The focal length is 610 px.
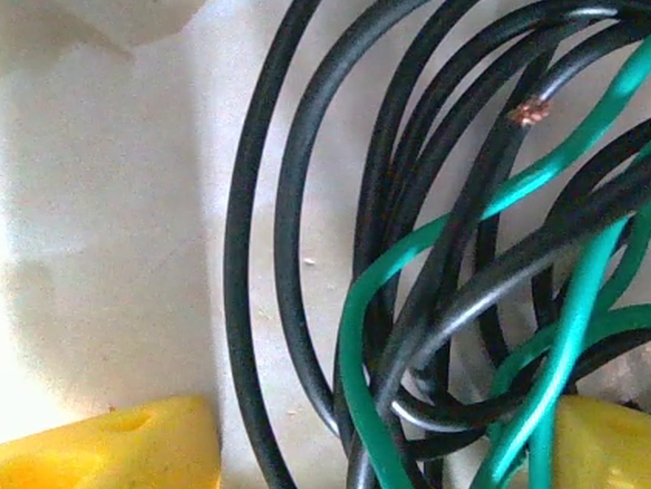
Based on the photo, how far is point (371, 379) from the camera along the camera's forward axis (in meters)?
0.076

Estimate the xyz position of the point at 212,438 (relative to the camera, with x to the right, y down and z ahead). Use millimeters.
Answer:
(-17, 29, 96)

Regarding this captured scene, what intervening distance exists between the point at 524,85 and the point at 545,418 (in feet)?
0.152

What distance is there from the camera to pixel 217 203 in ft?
0.307

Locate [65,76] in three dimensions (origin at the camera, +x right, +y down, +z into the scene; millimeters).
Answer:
(-38, -25, 90)

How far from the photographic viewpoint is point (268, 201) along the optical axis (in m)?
0.094

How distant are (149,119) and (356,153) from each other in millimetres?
32

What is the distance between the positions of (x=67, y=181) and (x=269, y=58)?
0.035 metres

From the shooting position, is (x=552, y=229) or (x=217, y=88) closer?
(x=552, y=229)

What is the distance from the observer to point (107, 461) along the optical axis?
7.3 cm

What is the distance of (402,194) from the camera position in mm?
84

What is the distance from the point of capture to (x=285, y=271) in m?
0.086

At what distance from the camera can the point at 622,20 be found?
7.5 centimetres

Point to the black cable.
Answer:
(240, 214)

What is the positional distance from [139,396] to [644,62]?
0.274 ft

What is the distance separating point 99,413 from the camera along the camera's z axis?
94 millimetres

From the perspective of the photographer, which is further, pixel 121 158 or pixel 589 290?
pixel 121 158
